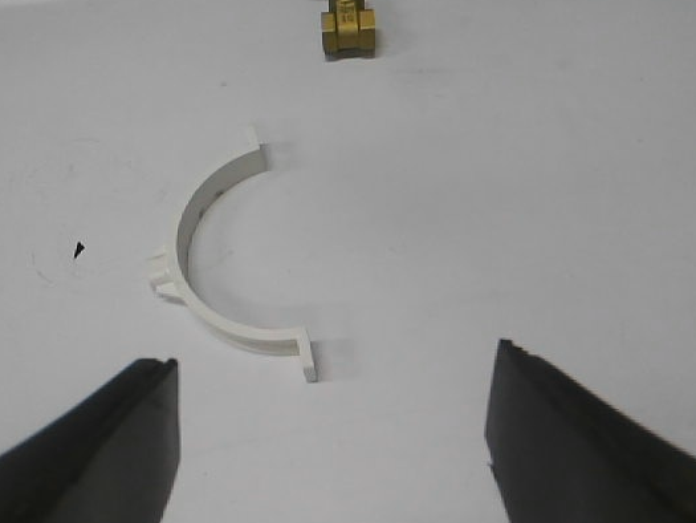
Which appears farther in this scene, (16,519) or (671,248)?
(671,248)

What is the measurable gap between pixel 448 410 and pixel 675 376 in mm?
106

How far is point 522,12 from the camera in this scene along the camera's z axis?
42.8 cm

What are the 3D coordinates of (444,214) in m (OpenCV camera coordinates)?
(0.053, -0.026, 0.358)

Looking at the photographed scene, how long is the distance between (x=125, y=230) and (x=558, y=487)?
31.7cm

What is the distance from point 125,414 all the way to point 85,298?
0.903 feet

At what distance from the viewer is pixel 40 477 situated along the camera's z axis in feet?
0.25

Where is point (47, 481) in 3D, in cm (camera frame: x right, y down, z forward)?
(-3.4, 2.5, 7.4)

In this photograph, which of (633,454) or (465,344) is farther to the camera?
(465,344)

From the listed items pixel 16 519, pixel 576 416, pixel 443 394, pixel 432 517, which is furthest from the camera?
pixel 443 394

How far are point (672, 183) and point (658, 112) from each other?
0.05m

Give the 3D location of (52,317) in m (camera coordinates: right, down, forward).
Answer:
(-0.155, 0.030, 0.341)

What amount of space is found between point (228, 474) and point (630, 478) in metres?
0.25

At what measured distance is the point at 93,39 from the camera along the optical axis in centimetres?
44.1

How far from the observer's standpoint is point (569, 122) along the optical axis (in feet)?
1.25

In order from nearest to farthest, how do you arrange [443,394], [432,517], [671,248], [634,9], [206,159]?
[432,517], [443,394], [671,248], [206,159], [634,9]

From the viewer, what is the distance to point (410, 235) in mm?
353

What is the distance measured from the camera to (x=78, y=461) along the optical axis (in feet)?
0.26

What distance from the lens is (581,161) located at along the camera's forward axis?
0.37 m

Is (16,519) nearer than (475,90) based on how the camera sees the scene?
Yes

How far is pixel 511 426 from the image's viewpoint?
0.11 m

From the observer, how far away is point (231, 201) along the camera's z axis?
37.1 centimetres

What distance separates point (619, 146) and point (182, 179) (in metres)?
0.25
